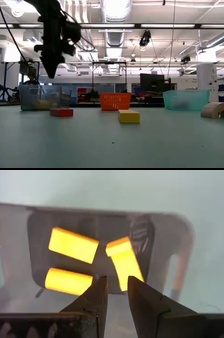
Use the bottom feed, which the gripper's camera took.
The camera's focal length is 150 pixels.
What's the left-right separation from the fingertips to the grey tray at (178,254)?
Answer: Around 0.091m to the right.
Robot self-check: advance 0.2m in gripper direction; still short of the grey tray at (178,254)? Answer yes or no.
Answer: no
